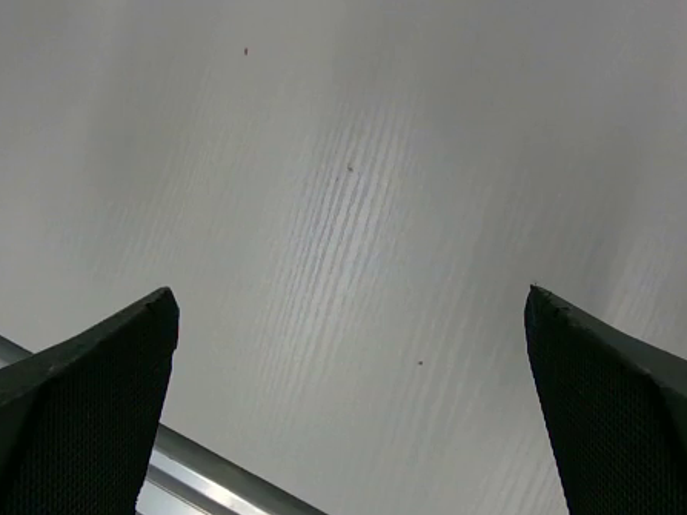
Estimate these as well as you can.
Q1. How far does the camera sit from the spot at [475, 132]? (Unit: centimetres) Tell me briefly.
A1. The spot at [475, 132] is at a depth of 26.7 cm.

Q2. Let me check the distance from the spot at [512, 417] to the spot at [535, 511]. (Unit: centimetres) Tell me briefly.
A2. Measured point to point, the spot at [512, 417] and the spot at [535, 511] are 4.3 cm apart.

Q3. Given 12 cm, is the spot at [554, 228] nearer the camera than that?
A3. no

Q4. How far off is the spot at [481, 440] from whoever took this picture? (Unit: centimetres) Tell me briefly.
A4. Looking through the camera, the spot at [481, 440] is about 27.9 cm away.

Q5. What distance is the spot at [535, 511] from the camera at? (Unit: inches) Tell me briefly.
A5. From where the picture was taken, the spot at [535, 511] is about 10.8 in away.

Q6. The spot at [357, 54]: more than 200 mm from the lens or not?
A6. yes

